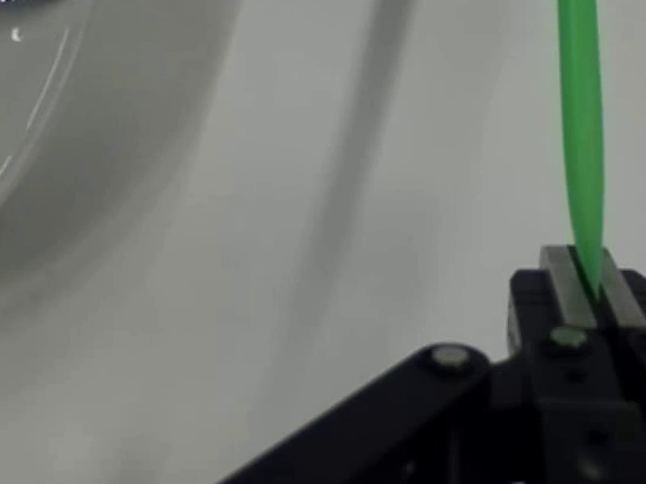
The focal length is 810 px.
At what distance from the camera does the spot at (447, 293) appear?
~21.5 cm
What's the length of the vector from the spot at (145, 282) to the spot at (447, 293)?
~8.5 cm
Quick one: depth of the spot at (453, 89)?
~21.0 cm
